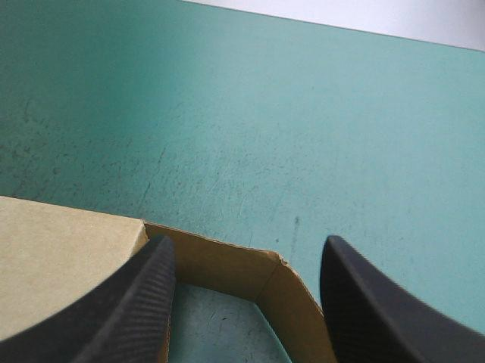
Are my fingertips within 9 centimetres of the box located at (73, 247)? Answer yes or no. No
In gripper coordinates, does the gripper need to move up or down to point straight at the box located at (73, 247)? Down
